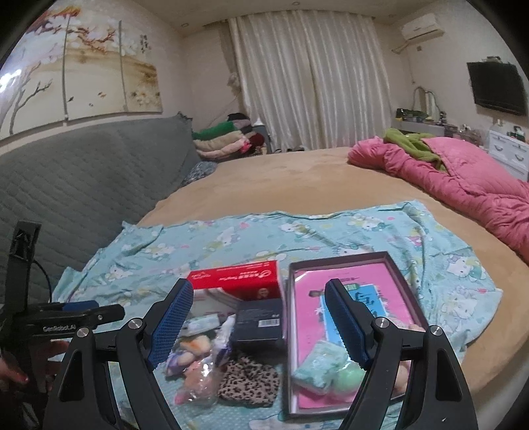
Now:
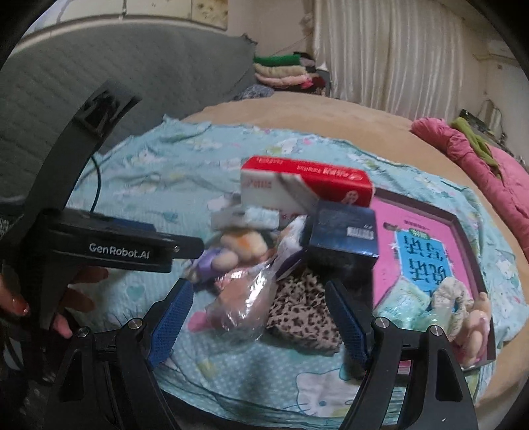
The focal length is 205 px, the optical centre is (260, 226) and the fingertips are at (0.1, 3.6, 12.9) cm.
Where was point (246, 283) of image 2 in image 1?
[200, 371]
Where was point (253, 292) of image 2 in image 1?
[203, 376]
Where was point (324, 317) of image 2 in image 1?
[258, 383]
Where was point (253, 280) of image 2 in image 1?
[203, 369]
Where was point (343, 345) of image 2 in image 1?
[277, 397]
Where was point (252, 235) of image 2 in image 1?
[198, 338]
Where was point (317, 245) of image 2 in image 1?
[237, 340]
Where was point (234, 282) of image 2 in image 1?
[193, 371]
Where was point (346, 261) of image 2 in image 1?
[265, 344]
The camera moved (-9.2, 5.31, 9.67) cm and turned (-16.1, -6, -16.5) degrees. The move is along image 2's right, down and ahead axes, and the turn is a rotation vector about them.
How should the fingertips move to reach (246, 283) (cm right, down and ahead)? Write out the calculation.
Match in image 1: (200, 371)
Lens distortion: too large to triangulate
Depth by eye: about 17.2 cm
Right of the camera = (x - centre x) * depth / focal length = (246 - 260) * 17.2 / 205 = -1.2 cm
Down from the camera = (y - centre y) * depth / focal length = (283 - 226) * 17.2 / 205 = 4.8 cm
Offset = (right, down, depth) - fingertips = (-1.2, 4.8, 17.2) - (0.1, 3.6, 12.9) = (-1.3, 1.2, 4.3) cm
Would the fingertips close on that exact spot? no
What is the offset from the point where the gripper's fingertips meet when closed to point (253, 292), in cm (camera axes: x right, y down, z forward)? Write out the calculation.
Match in image 1: (203, 376)
Lens distortion: too large to triangulate
Depth by eye: about 16.6 cm
Right of the camera: about -0.6 cm
Down from the camera: about 5.6 cm
Offset = (right, down, depth) - fingertips = (-0.6, 5.6, 16.6) - (0.1, 3.6, 12.9) = (-0.7, 2.0, 3.7) cm
Would the fingertips close on that exact spot? no
